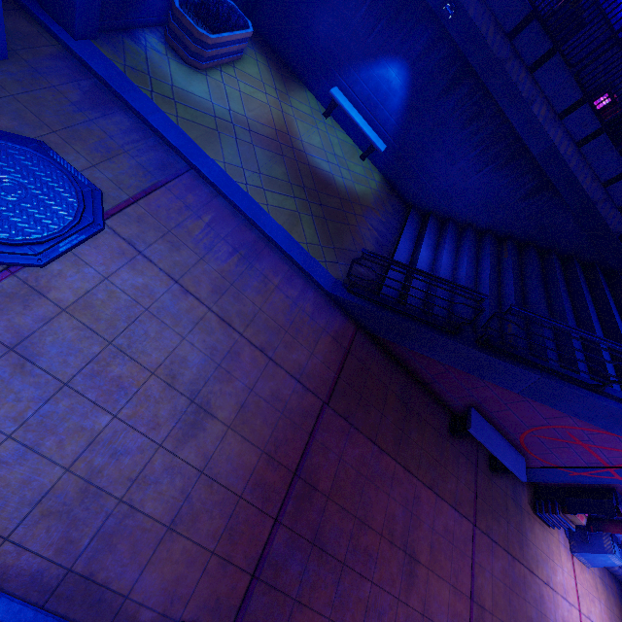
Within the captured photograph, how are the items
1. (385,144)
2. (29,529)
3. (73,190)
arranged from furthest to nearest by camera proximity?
(385,144) > (73,190) > (29,529)

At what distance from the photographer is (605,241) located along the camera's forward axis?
1000cm

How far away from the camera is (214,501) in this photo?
4344 mm

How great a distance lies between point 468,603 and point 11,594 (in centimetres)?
773

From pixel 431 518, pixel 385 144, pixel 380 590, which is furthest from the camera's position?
pixel 385 144

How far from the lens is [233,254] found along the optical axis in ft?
20.1

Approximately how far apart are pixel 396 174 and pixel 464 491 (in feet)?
32.7

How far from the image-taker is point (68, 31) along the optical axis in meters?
5.58

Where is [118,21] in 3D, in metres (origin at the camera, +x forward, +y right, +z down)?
(6.24, -3.87, -5.80)

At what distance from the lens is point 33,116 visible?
4.84 meters

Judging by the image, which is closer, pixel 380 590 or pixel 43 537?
pixel 43 537

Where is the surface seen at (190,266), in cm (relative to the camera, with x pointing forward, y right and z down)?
(548, -212, -78)

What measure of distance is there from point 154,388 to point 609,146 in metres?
12.6

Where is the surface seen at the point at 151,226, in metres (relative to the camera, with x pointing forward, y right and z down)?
(5.31, -2.73, -1.44)

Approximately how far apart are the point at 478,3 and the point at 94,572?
13.0 m

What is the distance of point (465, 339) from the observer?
6.87m

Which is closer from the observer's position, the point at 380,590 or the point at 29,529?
the point at 29,529

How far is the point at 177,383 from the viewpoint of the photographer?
15.2ft

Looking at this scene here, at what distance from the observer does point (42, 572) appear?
319 cm

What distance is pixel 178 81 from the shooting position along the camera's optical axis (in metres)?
6.88

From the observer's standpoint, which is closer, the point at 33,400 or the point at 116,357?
the point at 33,400

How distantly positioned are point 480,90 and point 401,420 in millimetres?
9264

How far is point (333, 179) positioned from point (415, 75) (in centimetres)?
380
